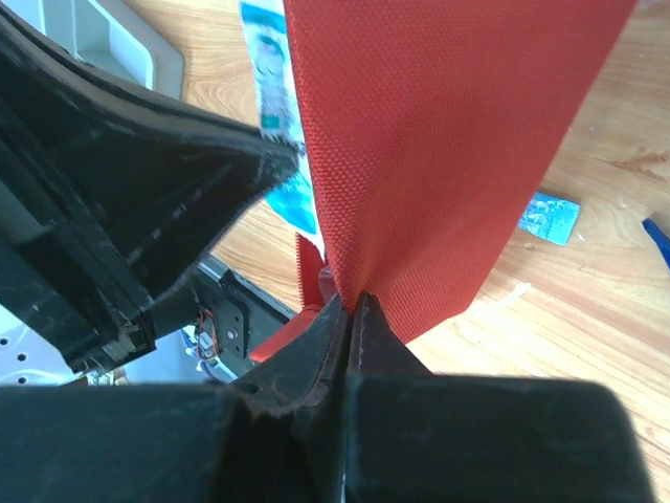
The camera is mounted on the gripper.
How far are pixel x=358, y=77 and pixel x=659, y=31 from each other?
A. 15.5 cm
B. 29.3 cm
A
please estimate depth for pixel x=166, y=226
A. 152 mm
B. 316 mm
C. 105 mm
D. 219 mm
A
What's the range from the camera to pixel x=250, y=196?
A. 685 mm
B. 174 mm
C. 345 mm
B
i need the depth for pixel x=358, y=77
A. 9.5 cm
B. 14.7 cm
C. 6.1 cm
A
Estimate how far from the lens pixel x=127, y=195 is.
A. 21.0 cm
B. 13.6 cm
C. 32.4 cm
B
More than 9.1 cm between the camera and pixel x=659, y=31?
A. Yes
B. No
A
